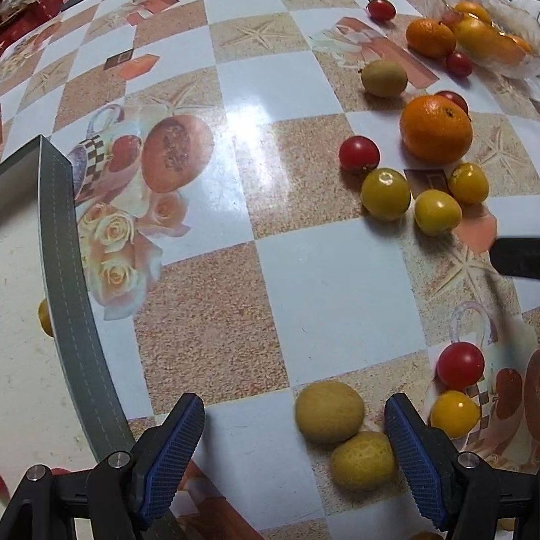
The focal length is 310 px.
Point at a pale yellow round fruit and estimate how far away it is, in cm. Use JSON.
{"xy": [331, 411], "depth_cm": 10.8}
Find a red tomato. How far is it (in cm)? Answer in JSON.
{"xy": [459, 368], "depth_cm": 11.4}
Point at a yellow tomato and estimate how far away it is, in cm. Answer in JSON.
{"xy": [467, 182], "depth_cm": 12.5}
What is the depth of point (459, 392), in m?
0.116
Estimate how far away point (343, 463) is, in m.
0.106
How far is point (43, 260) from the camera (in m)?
0.098
